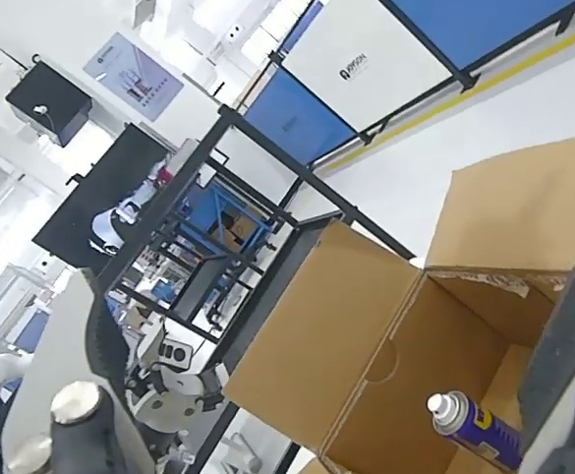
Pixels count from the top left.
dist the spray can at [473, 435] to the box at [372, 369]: 12 cm
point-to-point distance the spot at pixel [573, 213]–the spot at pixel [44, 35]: 392 cm
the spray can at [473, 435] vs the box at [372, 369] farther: The box
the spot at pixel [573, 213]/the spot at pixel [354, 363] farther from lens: The spot at pixel [354, 363]
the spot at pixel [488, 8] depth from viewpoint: 251 cm
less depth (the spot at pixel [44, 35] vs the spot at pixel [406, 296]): The spot at pixel [406, 296]
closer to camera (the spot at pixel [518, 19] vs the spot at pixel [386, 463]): The spot at pixel [386, 463]
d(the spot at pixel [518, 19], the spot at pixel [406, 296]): 259 cm
